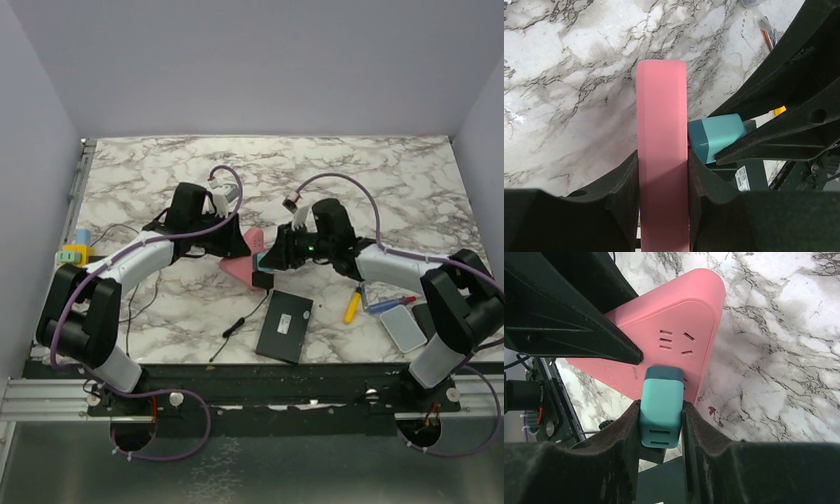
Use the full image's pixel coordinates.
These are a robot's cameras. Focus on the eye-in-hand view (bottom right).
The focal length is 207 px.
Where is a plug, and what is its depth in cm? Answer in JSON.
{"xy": [661, 409], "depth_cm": 12.2}
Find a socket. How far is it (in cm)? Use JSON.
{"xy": [678, 315], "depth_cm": 11.2}
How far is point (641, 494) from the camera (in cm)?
23.2
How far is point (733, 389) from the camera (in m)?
0.207
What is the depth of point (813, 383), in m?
0.167
